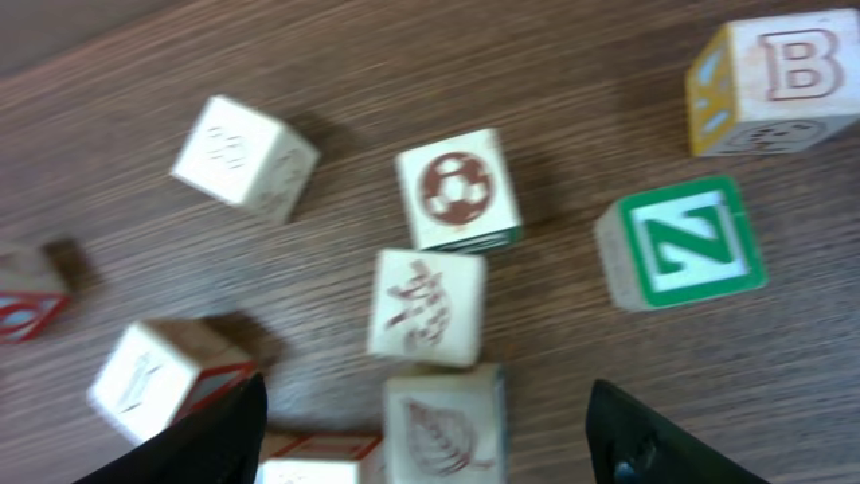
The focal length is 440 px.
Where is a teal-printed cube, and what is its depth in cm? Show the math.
Pixel: (673, 233)
Edges: (665, 187), (691, 301)
Size in pixels = √((691 - 665)² + (301 - 187)²) = 117 px
Real size ≈ 3.1 cm
Depth = focal length × real size / size in pixels = 440 × 3.1 / 117 = 11.7 cm
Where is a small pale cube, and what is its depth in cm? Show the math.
Pixel: (454, 180)
Edges: (407, 209), (511, 183)
Size in pixels = √((511 - 407)² + (209 - 183)²) = 107 px
Real size ≈ 3.1 cm
Depth = focal length × real size / size in pixels = 440 × 3.1 / 107 = 12.7 cm
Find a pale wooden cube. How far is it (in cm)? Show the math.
Pixel: (246, 162)
Edges: (226, 203), (269, 116)
Size in pixels = √((269 - 226)² + (203 - 116)²) = 97 px
Real size ≈ 3.2 cm
Depth = focal length × real size / size in pixels = 440 × 3.2 / 97 = 14.5 cm
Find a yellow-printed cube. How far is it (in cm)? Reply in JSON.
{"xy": [774, 71], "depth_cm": 11.6}
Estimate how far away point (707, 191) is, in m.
0.114
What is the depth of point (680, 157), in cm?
14.6
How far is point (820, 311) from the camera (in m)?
0.131
